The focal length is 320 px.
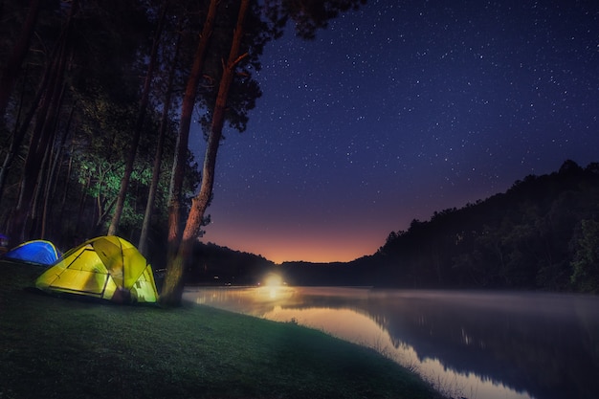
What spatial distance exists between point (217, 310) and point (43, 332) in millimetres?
10040

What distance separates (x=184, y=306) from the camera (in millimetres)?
13078

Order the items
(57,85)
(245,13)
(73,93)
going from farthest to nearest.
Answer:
1. (73,93)
2. (57,85)
3. (245,13)

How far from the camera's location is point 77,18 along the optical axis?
17422 mm

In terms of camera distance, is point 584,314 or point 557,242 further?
point 557,242

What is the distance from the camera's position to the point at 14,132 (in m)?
19.6

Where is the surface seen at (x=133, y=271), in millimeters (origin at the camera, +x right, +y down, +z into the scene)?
(-5697, 2463, 10828)

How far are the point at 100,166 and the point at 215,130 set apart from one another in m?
15.6

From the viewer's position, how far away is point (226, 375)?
5961 mm

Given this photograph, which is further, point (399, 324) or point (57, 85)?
point (399, 324)

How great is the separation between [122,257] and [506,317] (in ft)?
103

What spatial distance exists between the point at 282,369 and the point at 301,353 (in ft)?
6.81

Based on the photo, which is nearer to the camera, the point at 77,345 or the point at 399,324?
the point at 77,345

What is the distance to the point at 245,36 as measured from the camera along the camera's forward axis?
1662cm

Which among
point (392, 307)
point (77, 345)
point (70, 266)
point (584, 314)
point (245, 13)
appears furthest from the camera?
point (392, 307)

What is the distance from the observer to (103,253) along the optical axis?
1035 centimetres

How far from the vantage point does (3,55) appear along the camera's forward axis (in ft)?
59.4

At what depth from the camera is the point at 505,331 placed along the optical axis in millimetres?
21281

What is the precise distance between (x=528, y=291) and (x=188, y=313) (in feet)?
233

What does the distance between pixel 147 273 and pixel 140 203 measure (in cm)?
2087

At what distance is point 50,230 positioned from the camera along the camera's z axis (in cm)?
2819

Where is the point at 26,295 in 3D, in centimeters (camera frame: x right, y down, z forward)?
(-773, 271, 893)

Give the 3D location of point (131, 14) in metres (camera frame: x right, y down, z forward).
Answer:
(-10.08, -11.08, 18.94)
